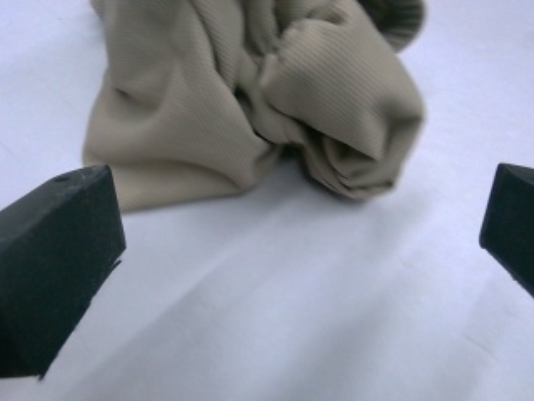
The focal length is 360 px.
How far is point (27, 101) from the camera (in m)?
0.153
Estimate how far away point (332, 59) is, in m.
0.113
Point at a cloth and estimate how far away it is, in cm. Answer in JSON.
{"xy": [242, 79], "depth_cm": 12.7}
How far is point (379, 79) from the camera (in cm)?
11.9
